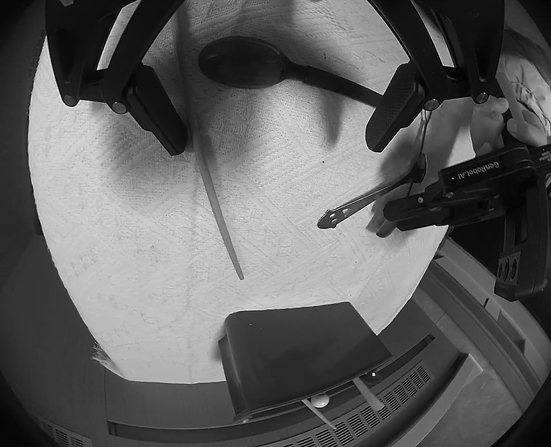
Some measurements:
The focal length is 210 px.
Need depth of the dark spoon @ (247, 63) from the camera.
0.095 metres
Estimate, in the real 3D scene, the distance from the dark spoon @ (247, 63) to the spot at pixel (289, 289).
0.194 metres
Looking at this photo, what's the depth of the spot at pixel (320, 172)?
0.149 metres
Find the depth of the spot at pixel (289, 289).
0.202 metres
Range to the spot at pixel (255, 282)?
0.180 metres
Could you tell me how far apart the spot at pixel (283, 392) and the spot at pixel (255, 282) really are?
0.101 metres
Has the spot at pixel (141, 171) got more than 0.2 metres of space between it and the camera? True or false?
false
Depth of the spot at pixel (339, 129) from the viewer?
0.137 metres
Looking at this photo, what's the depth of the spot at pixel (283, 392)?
0.124 metres
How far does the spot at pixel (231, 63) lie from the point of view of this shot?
0.093 metres
